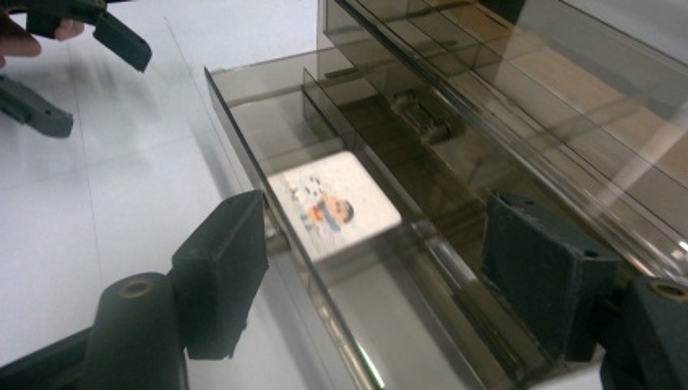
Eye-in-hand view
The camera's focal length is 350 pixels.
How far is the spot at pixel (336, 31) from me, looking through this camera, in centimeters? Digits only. 21.4
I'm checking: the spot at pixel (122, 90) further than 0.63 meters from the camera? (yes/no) No.
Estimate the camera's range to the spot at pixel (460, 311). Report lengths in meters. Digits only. 0.195
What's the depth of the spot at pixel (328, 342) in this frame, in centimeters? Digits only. 18.2
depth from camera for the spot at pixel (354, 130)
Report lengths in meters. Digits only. 0.214
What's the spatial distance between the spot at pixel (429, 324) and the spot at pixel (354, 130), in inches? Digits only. 4.6
